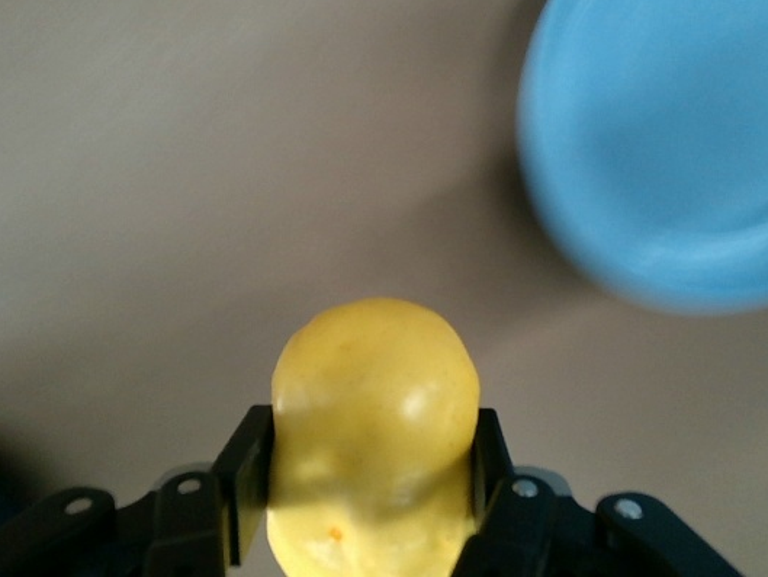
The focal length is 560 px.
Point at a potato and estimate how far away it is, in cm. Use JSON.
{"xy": [375, 387], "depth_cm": 13.0}
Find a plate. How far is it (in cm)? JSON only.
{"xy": [697, 89], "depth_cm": 24.6}
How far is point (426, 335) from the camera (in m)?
0.143
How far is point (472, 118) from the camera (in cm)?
25.4
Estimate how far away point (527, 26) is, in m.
0.240
